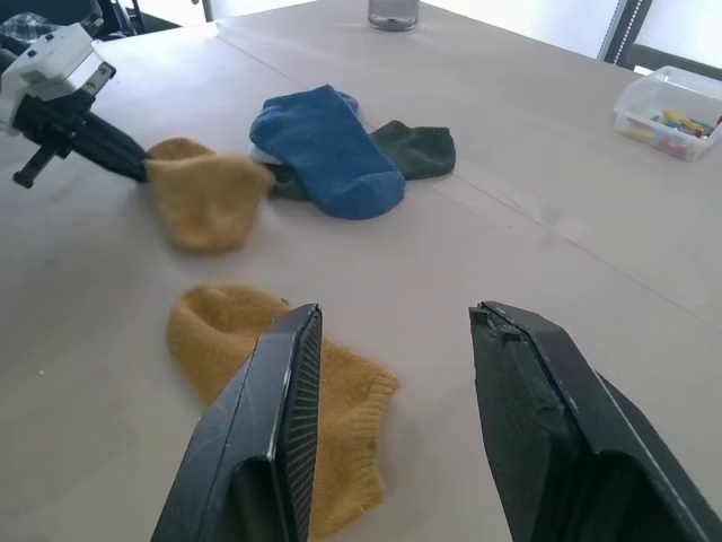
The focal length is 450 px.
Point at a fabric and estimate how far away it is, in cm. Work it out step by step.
Location: (209, 192)
Edges: (149, 183), (256, 213)
Size in pixels = √((256 − 149)² + (213 − 183)²) = 111 px
Actual size ≈ 9.1 cm
Depth = focal length × actual size / size in pixels = 450 × 9.1 / 111 = 36.9 cm
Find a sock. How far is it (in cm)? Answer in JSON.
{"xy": [309, 129], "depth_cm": 38.2}
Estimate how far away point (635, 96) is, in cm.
48.7
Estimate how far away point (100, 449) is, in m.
0.227
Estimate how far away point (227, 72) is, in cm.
56.4
